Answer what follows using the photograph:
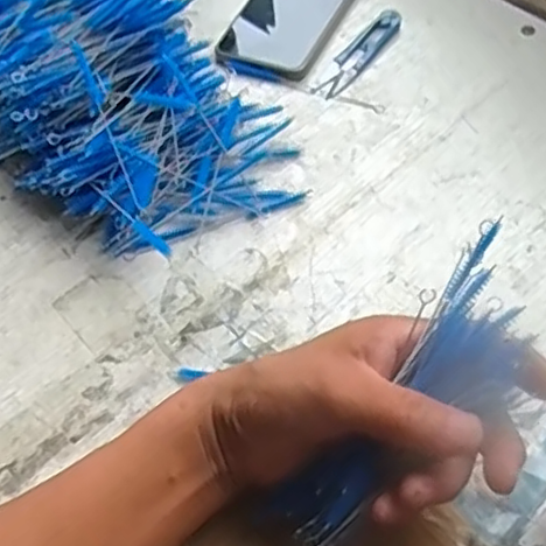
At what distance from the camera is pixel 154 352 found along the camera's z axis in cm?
45.8

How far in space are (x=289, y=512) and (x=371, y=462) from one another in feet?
0.17

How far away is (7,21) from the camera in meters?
0.55

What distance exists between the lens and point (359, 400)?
32.4 centimetres

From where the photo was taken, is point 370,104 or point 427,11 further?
point 427,11

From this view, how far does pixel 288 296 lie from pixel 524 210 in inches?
6.68

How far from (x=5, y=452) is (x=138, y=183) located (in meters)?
0.18

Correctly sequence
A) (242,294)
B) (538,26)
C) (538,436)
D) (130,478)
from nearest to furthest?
(130,478), (538,436), (242,294), (538,26)

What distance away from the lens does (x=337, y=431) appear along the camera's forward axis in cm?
33.8

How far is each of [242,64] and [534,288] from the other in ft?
0.91

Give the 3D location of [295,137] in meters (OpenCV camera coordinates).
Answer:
(0.017, -0.099, 0.555)

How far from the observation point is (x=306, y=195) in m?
0.52

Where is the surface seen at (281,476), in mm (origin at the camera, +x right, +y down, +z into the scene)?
(4, 98, 364)

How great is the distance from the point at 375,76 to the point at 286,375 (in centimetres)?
32.8

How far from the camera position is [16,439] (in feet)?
1.41

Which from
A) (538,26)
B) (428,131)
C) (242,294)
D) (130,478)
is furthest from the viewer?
(538,26)

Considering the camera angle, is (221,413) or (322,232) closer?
(221,413)

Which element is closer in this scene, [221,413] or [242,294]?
[221,413]

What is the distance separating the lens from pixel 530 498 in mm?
389

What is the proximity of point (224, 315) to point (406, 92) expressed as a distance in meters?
0.24

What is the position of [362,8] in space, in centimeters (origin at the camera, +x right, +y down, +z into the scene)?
(7.5, -22.3, 64.4)

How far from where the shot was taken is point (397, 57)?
1.983ft

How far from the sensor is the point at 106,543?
0.34m
